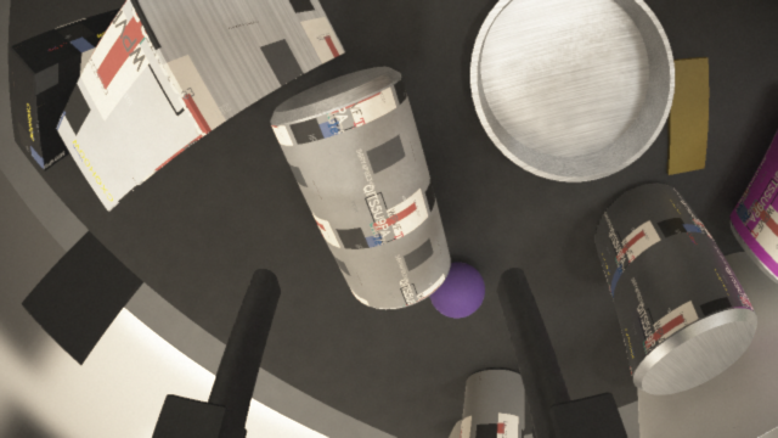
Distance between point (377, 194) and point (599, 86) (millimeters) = 130
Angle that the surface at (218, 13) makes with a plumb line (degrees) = 0
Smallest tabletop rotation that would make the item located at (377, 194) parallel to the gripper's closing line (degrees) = 73
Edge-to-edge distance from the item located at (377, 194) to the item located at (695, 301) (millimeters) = 98
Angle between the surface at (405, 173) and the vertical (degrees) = 32
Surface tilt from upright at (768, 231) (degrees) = 25
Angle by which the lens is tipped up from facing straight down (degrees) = 39
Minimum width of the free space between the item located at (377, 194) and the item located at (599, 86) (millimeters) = 30
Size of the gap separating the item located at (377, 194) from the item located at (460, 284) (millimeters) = 14
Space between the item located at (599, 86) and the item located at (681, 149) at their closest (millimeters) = 10
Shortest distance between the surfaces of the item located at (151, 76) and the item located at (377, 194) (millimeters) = 8
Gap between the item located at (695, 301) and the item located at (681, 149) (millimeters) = 6
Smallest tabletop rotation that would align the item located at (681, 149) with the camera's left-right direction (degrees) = 69
